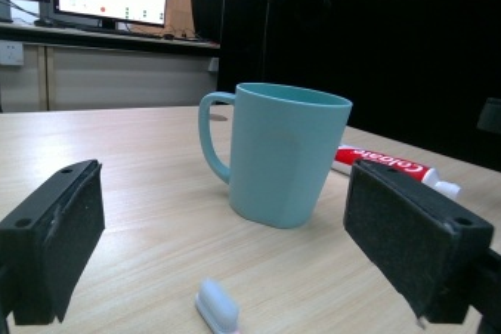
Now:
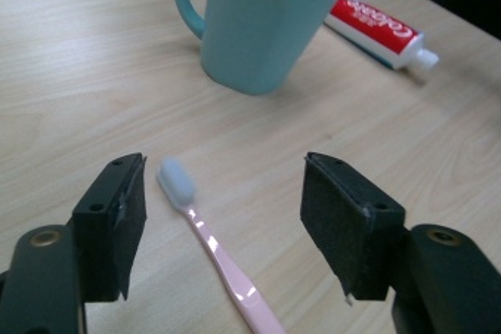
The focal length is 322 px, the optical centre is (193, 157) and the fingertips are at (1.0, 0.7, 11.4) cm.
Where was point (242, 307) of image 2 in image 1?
out of view
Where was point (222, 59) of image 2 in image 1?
[249, 196]
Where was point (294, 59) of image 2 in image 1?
[317, 193]
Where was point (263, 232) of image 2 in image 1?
out of view
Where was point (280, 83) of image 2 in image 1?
[308, 217]
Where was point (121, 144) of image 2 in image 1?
[158, 273]
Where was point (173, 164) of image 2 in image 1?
[213, 286]
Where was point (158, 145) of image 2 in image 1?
[196, 274]
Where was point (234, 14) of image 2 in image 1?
[256, 153]
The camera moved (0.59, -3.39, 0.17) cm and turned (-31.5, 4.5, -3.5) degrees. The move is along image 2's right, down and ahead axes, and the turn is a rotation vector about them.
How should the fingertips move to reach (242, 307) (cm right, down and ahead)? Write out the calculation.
Match in image 1: out of view, so can't triangulate
Depth ≈ 15.0 cm
Right of the camera = (x - centre x) · depth / focal length = (242 - 193) · 15.0 / 322 = 2.3 cm
Down from the camera = (y - centre y) · depth / focal length = (307 - 157) · 15.0 / 322 = 7.0 cm
Offset = (right, down, depth) - fingertips = (2.3, 7.0, 15.0) - (1.0, 0.7, 11.4) = (1.3, 6.3, 3.6) cm
If I closed now, would that point be between the fingertips? no
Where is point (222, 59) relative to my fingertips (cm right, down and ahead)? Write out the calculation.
Match in image 1: (249, 196)
Lens distortion: small
With the camera's turn undone = (249, 196) rotated by (31.5, -4.5, 3.5) degrees = (230, 13)
Disparity in y = 13 - 59 = -46 px
Pixels from centre = 13 - 157 = -144 px
Depth = (focal length · move down - pixels from centre · move ahead) / disparity = (322 · (-3.39) - (-144) · 0.17) / (-46) = (-1091.58 - (-24.48)) / (-46) = -1067.1 / (-46) = 23.2 cm
Right of the camera = (x - centre x) · depth / focal length = (222 - 193) · 23.2 / 322 = 2.1 cm
Down from the camera = (y - centre y) · depth / focal length = (59 - 157) · 23.2 / 322 = -7.1 cm
Offset = (right, down, depth) - fingertips = (2.1, -7.1, 23.2) - (1.0, 0.7, 11.4) = (1.1, -7.8, 11.8) cm
If I closed now, would that point be between the fingertips? no
